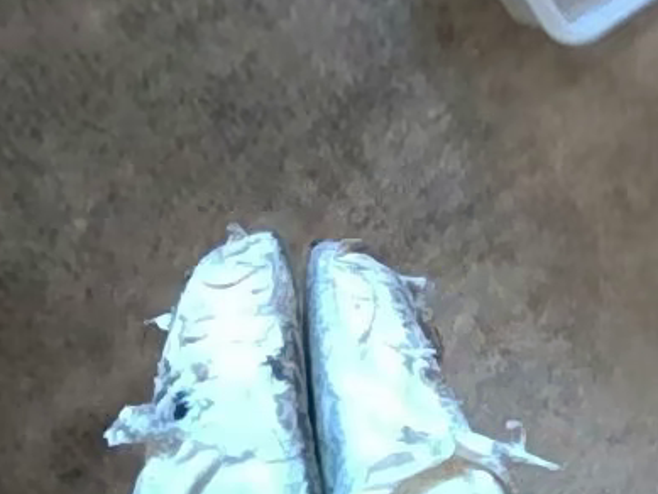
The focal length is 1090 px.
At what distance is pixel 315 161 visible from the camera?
1.618 ft

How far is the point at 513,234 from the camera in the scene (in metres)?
0.505

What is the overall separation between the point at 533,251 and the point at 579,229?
0.073ft

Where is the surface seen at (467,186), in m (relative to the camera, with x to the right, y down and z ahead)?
(0.060, -0.026, 0.501)

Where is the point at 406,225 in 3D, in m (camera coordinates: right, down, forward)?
(0.033, -0.009, 0.501)

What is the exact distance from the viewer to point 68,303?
0.490m

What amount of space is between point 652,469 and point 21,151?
0.327 metres

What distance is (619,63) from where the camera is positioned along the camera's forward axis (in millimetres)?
502

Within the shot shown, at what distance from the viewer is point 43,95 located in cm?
48.0

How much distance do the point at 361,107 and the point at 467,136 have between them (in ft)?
0.161

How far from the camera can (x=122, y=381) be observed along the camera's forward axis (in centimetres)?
49.7

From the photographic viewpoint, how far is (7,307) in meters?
0.488

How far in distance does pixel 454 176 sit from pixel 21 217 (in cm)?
19.5

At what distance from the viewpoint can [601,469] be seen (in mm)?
522

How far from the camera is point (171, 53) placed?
1.586 feet

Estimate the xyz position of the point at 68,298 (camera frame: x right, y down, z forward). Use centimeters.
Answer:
(-12.0, 2.4, 49.0)
